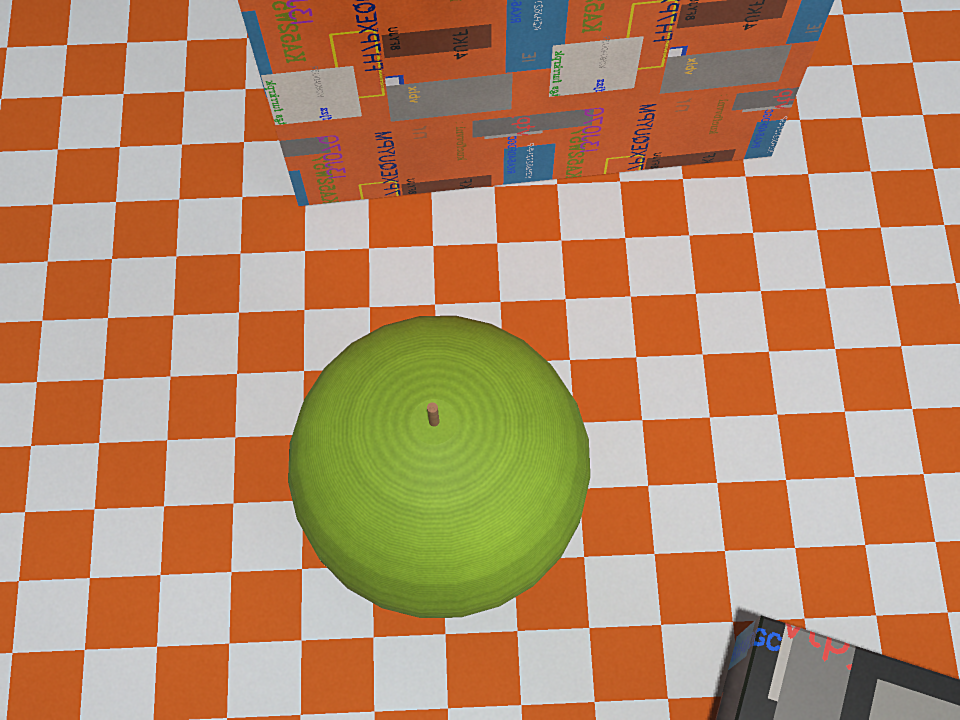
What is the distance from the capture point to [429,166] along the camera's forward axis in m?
0.390

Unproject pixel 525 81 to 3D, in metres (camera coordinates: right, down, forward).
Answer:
(0.013, -0.077, 0.353)

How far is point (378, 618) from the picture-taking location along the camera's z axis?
35.7 cm

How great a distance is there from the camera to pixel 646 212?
15.87 inches

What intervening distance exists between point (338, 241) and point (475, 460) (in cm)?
12.5

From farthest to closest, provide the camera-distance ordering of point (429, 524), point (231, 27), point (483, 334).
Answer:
point (231, 27) → point (483, 334) → point (429, 524)

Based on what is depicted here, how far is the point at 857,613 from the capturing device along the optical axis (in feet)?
1.171

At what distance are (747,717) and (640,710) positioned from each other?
0.139 ft

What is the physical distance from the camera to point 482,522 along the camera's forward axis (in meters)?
0.300

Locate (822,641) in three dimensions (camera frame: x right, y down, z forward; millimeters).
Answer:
(86, 70, 319)

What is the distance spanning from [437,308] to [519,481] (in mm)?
102

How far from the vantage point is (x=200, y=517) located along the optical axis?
1.209 feet

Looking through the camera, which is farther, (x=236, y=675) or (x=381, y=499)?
(x=236, y=675)

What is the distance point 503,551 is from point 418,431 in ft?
0.116

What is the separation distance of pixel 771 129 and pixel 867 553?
131 mm

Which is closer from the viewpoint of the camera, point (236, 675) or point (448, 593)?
point (448, 593)

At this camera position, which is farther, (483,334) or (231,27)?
(231,27)

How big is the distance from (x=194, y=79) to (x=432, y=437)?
0.185m

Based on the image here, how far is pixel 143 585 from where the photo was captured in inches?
14.23

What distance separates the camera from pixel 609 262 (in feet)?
1.302

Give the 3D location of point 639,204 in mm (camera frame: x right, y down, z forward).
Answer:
(51, -49, 404)

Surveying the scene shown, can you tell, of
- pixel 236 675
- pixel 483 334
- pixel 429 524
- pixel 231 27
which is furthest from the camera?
pixel 231 27

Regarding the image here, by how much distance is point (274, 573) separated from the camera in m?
0.362
